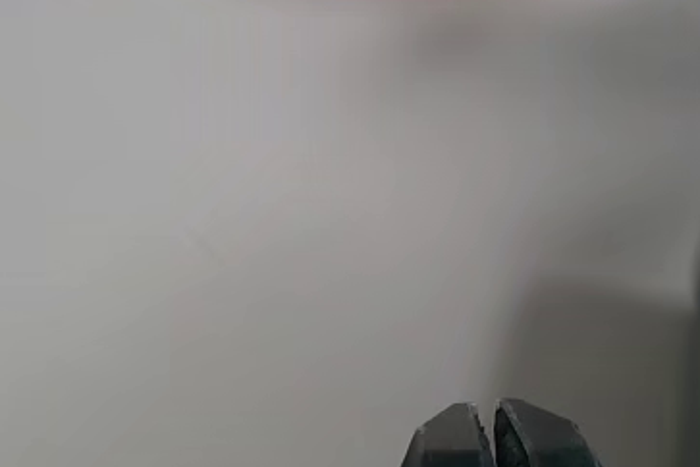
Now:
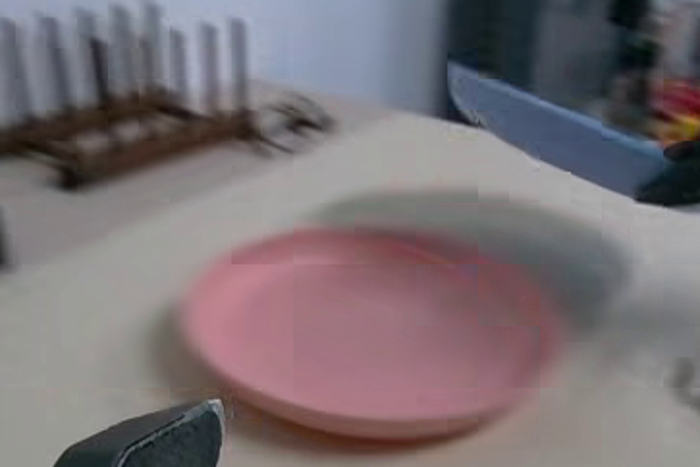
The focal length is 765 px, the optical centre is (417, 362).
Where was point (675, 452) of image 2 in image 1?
[689, 16]
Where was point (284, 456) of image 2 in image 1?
out of view
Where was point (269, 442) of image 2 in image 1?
out of view
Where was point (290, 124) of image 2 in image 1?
out of view
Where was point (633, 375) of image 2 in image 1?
out of view
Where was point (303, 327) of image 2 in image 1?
out of view
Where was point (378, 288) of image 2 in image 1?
out of view
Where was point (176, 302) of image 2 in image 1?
out of view
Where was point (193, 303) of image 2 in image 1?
out of view
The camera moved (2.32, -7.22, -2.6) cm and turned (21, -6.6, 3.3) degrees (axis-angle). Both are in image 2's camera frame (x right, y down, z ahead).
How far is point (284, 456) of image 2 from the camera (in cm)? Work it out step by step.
Match in image 1: out of view, so can't triangulate
Depth by eye ~ 31.9 cm
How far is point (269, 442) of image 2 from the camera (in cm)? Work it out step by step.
Match in image 1: out of view, so can't triangulate
Depth by eye ~ 32.5 cm
